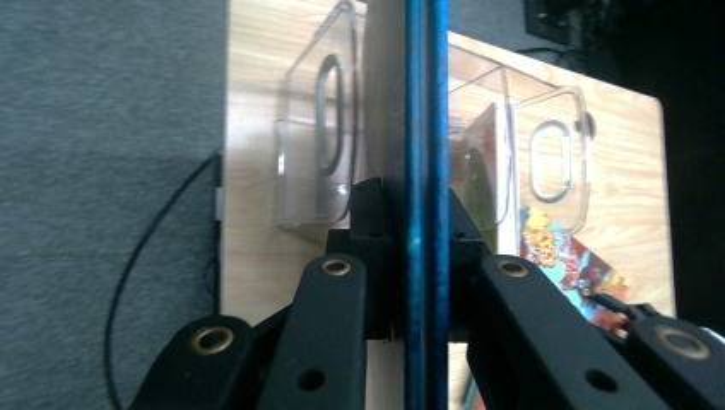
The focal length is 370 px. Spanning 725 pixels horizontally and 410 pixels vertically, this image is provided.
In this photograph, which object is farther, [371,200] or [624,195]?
[624,195]

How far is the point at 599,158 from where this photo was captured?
609 millimetres

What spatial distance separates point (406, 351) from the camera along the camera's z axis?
7.5 centimetres

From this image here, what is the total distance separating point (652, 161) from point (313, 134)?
67.6 centimetres

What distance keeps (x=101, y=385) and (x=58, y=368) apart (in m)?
0.089

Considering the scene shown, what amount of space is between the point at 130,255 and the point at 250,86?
0.685m

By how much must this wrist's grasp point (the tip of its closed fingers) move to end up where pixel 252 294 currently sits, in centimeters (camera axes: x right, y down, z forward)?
(-10.8, 7.8, 21.8)

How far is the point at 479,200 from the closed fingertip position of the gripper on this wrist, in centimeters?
24.9

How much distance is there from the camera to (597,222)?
59.4 cm

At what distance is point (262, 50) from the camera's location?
349mm

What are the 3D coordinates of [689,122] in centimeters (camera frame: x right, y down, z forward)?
(113.1, -28.7, 127.2)

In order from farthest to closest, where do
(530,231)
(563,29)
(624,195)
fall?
(563,29) > (624,195) > (530,231)

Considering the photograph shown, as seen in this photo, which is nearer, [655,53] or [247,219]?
[247,219]

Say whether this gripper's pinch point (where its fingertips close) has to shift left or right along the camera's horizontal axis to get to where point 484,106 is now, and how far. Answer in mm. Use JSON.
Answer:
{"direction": "right", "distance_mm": 112}

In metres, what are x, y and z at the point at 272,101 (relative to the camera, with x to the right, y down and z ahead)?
(-0.085, -0.098, 0.350)

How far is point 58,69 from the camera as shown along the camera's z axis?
796 millimetres

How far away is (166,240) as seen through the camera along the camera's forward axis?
87.0 cm

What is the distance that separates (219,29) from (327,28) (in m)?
0.842

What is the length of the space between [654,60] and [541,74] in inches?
49.19

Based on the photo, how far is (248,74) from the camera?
0.342 metres

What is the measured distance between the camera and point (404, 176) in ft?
0.252

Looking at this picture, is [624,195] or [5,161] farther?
[5,161]

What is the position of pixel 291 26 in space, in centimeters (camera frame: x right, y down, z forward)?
(-7.0, -17.7, 36.6)

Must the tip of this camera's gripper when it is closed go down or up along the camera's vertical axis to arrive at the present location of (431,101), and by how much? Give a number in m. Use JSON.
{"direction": "up", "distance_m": 0.023}

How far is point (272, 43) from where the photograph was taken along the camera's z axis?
355mm

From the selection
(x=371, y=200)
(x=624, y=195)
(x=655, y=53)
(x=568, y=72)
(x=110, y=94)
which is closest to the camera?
(x=371, y=200)

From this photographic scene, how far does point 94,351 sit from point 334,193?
2.500 feet
